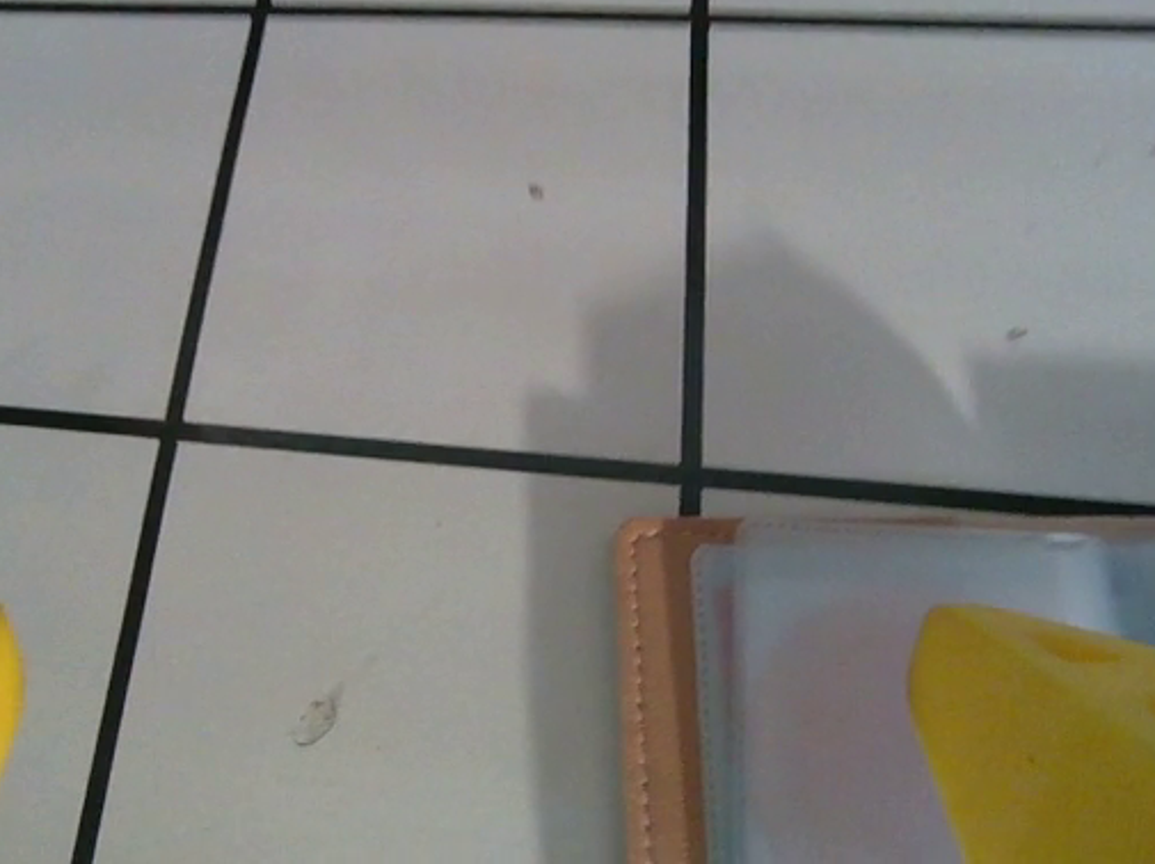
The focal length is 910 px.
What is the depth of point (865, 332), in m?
0.17
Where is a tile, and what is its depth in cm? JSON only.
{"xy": [449, 259], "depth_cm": 18.4}
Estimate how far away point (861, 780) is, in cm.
14.5
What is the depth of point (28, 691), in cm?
16.5
